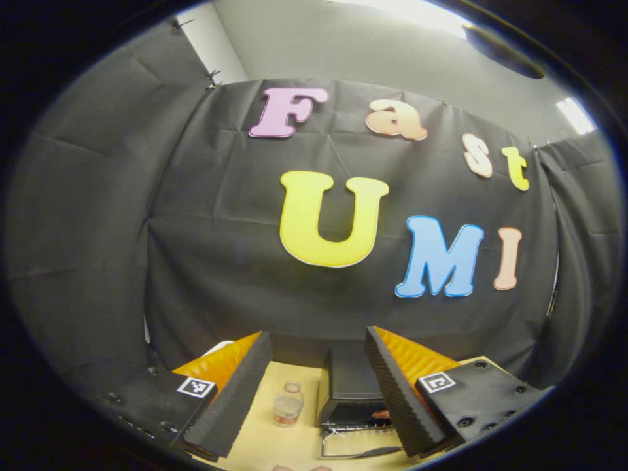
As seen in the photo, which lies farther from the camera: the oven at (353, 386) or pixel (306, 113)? pixel (306, 113)
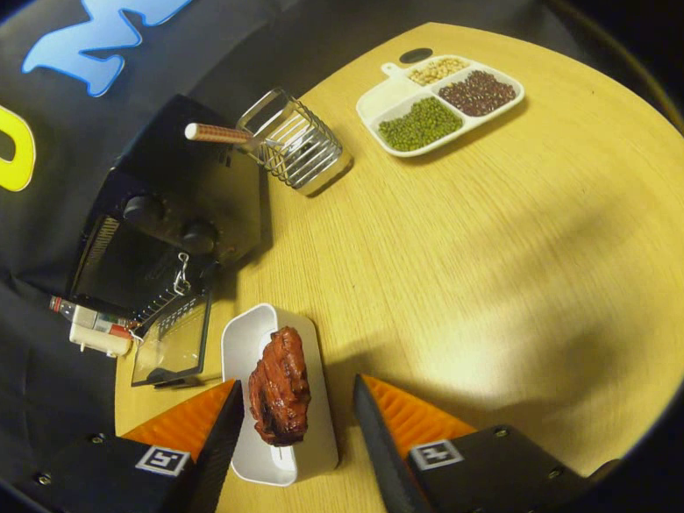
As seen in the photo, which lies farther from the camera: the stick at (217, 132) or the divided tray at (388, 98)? divided tray
